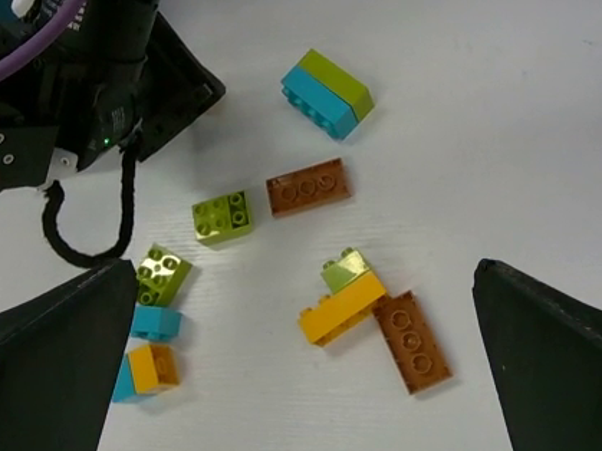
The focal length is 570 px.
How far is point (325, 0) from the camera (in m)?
0.512
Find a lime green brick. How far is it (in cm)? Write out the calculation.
Position in the image: (326, 72)
Opposite edges: (307, 53), (370, 111)
Span in the image = sqrt((370 - 307)^2 + (111 - 53)^2) = 86 px
Physical span ≈ 7.0 cm
Distance from the camera = focal length * physical span / span in the image = 570 * 7.0 / 86 = 46.4 cm
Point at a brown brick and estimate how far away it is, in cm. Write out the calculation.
Position in the image: (321, 184)
Opposite edges: (269, 199), (345, 177)
Span in the image = sqrt((345 - 269)^2 + (199 - 177)^2) = 79 px
Physical span ≈ 6.3 cm
Distance from the camera = focal length * physical span / span in the image = 570 * 6.3 / 79 = 45.5 cm
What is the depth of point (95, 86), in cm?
29.3
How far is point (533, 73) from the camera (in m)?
0.435
